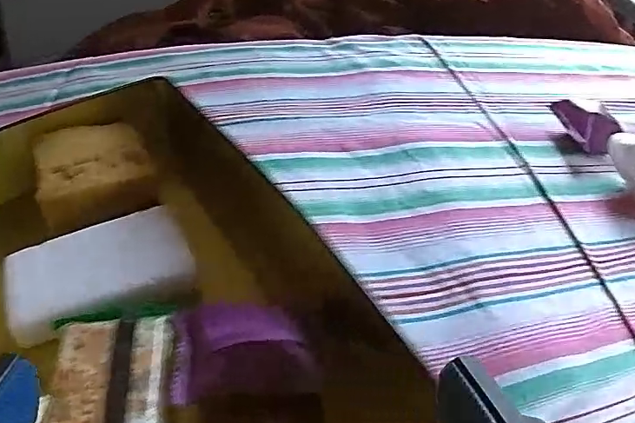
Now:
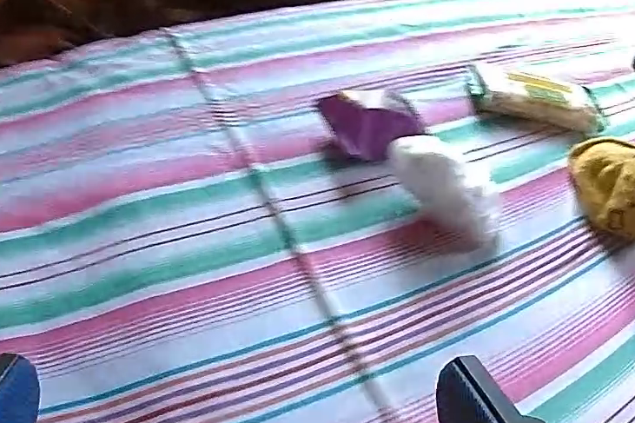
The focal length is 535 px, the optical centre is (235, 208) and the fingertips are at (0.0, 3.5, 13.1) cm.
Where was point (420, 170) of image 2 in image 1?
[631, 156]
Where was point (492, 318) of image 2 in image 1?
out of view
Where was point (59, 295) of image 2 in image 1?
[378, 199]
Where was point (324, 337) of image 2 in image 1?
[574, 253]
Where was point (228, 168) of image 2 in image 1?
[492, 138]
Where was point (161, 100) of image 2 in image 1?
[429, 83]
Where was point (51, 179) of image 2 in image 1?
[353, 122]
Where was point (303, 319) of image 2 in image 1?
[561, 240]
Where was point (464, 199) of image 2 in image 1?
out of view
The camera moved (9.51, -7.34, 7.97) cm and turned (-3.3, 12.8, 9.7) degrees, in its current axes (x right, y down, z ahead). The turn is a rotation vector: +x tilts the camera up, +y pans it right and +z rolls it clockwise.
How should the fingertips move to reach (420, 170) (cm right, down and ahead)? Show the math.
Match in image 1: (631, 156)
Lens distortion: too large to triangulate
Estimated depth ~ 25.4 cm
Right of the camera ~ 9.2 cm
Down from the camera ~ -1.9 cm
Offset = (right, down, depth) - fingertips = (9.2, -1.9, 25.4) - (0.0, 3.5, 13.1) = (9.2, -5.4, 12.3) cm
Between the fingers? no
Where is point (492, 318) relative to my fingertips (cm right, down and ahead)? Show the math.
Match in image 1: out of view, so can't triangulate
Estimated depth ~ 22.4 cm
Right of the camera ~ 11.9 cm
Down from the camera ~ 5.1 cm
Offset = (right, down, depth) - fingertips = (11.9, 5.1, 22.4) - (0.0, 3.5, 13.1) = (11.9, 1.6, 9.3) cm
Between the fingers? no
